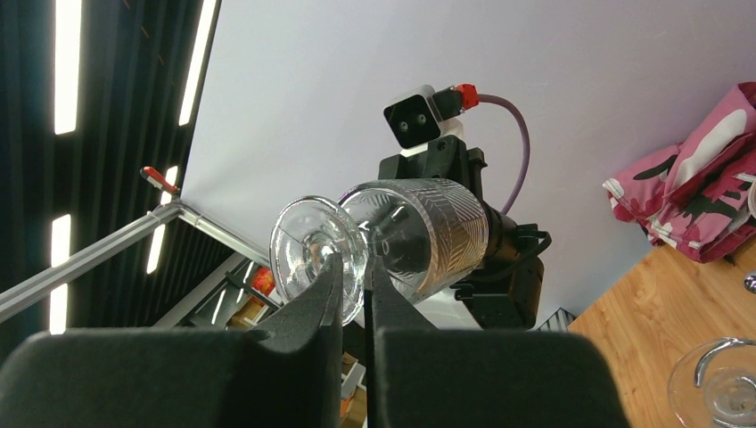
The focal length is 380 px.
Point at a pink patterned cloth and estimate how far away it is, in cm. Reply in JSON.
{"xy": [678, 192], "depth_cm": 58.9}
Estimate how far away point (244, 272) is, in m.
5.166
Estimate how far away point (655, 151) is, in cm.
66.1
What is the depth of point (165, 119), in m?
2.611
